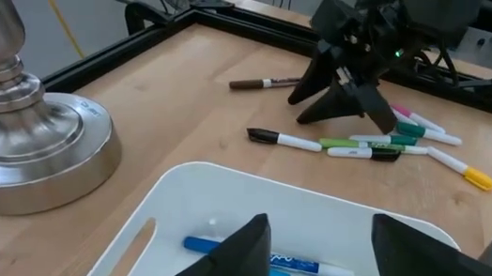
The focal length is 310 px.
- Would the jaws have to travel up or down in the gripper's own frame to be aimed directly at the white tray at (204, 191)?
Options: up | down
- down
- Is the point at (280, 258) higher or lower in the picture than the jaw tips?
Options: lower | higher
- lower
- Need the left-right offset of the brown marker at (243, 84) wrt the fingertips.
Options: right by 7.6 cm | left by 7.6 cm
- left by 7.6 cm
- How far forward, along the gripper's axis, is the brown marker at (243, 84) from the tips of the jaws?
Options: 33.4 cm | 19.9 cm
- 33.4 cm
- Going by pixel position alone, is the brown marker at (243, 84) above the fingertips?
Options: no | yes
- yes
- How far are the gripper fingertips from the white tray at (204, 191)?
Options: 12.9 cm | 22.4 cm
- 12.9 cm
